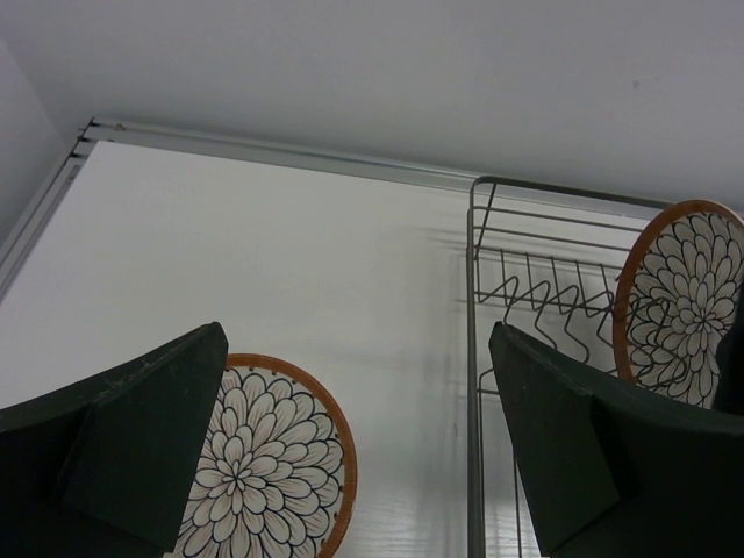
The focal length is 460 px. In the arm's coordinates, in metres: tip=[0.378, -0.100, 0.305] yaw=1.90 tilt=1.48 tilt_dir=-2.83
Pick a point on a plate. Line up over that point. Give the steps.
Plate: at (680, 278)
Where the gripper would land: (321, 493)
Offset right in the image ~ 0.329 m
Offset up in the image ~ 0.175 m
Image right, in the arm's axes = (cos(yaw), sin(yaw)) = (cos(1.90), sin(1.90)) = (-0.323, 0.946)
Image up, in the arm's axes = (-sin(yaw), cos(yaw)) = (-0.946, -0.323)
Move = offset right * image right + offset up * image up = 0.329 * (-0.323, 0.946) + 0.175 * (-0.946, -0.323) = (-0.272, 0.255) m
New position = tip + move = (0.378, -0.100) + (-0.272, 0.255) = (0.106, 0.155) m
Length of the move = sqrt((-0.272)**2 + 0.255**2) = 0.373 m
Lined up to begin with (within 0.02 m)? 0.373 >= 0.02, so no
